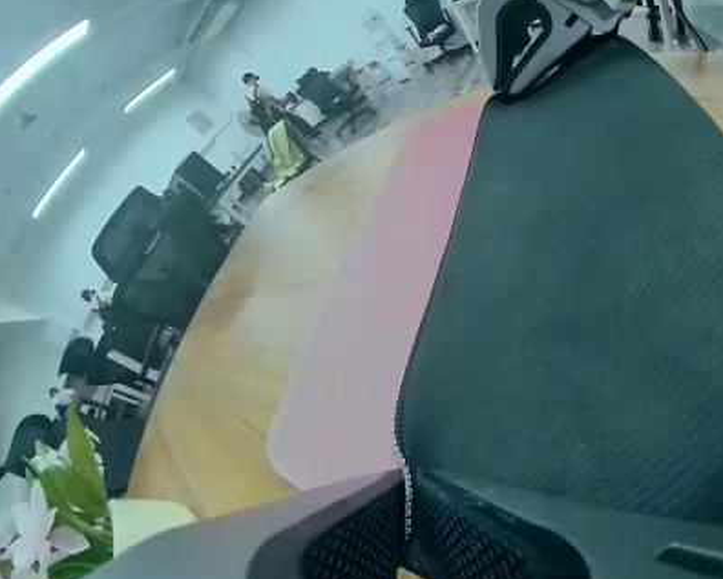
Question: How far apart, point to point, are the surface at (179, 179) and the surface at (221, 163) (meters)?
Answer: 2.344

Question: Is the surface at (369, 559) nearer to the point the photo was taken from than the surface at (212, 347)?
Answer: yes

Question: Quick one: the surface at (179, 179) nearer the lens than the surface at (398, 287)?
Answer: no

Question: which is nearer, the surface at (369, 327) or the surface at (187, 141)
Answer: surface at (369, 327)

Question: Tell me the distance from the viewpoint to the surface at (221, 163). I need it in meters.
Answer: 4.671

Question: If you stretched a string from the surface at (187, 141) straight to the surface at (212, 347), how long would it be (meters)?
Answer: 5.673

